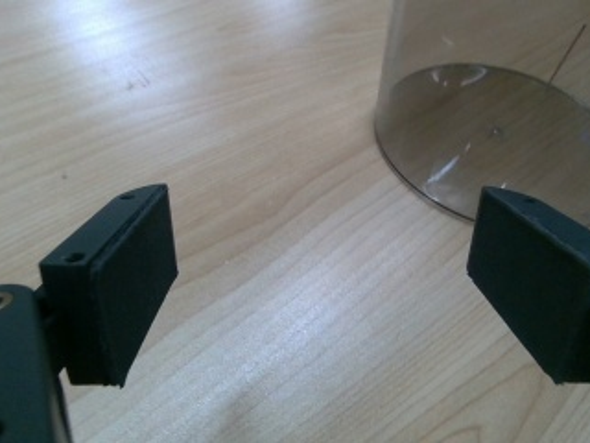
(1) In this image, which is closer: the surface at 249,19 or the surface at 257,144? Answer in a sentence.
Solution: Measured from the camera, the closer of the surface at 249,19 and the surface at 257,144 is the surface at 257,144.
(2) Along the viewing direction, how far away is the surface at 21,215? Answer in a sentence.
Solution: Looking through the camera, the surface at 21,215 is about 198 mm away.
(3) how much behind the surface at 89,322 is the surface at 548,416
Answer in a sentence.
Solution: The extra depth of the surface at 548,416 over the surface at 89,322 is 74 mm.
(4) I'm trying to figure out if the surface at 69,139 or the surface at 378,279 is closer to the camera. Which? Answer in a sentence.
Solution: In the comparison between the surface at 69,139 and the surface at 378,279, the closer to the camera is the surface at 378,279.
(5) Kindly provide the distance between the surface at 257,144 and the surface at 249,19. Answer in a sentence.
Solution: The distance separating the surface at 257,144 and the surface at 249,19 is roughly 140 mm.
